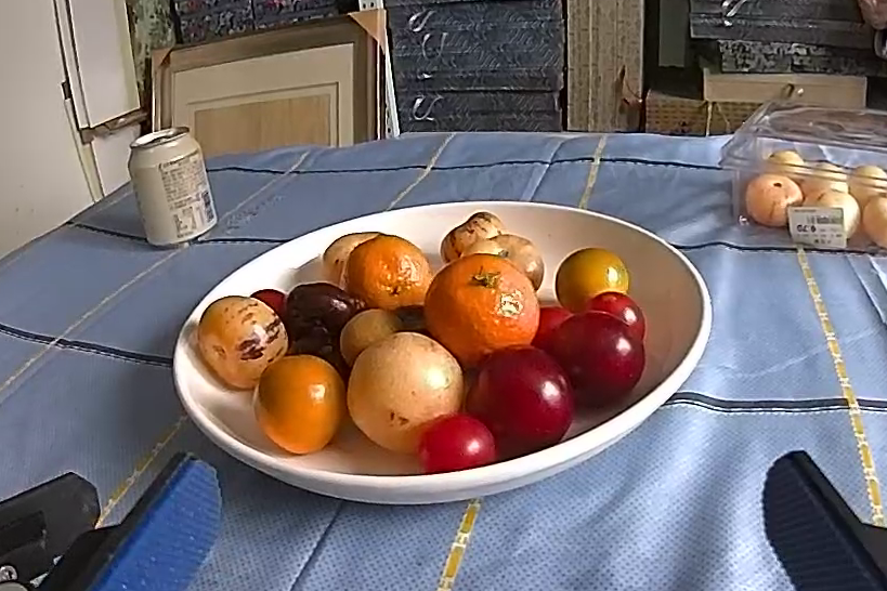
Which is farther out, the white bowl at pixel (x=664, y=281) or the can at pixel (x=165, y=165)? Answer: the can
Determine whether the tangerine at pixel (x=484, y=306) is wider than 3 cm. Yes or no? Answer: yes
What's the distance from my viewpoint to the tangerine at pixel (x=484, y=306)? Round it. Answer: 26 cm
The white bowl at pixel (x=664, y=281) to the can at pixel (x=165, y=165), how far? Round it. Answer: 39 cm
